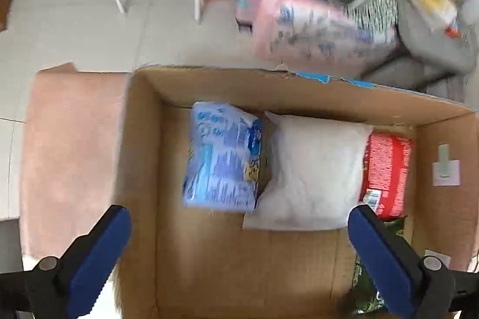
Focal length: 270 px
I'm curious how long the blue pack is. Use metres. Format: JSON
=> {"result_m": 0.096}
